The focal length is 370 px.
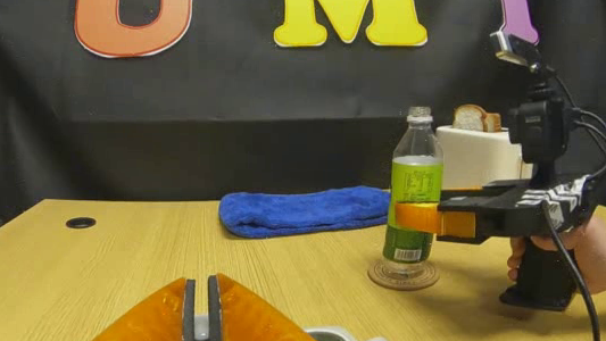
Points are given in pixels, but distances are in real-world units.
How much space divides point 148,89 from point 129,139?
0.400 feet

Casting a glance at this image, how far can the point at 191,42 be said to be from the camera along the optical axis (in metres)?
0.649

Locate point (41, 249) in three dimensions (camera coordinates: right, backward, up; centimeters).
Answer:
(-35.7, -40.6, -14.2)

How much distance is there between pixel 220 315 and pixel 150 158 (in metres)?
0.626

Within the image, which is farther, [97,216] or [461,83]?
[461,83]

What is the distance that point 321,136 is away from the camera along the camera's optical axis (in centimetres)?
71.5

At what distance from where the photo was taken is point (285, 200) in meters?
0.638

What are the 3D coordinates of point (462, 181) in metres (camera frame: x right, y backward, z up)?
(0.301, -0.634, -0.029)

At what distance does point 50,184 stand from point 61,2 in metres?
0.480

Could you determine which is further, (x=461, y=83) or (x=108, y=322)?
(x=461, y=83)

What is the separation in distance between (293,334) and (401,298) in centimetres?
29.8

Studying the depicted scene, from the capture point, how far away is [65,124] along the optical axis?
0.627m

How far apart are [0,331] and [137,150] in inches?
19.95

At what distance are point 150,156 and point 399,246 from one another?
0.513 m

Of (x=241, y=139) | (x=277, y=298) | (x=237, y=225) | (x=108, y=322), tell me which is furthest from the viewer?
(x=241, y=139)

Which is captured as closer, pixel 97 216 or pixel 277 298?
pixel 277 298

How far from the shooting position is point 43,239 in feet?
1.453

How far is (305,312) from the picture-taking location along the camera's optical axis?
345 millimetres

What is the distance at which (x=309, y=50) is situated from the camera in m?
0.683

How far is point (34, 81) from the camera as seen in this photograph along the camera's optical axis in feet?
1.963

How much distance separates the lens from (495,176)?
0.552 meters

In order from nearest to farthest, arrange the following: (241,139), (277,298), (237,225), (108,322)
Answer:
(108,322) < (277,298) < (237,225) < (241,139)

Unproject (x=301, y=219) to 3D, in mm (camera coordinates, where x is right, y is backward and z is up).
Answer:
(1, -569, -88)
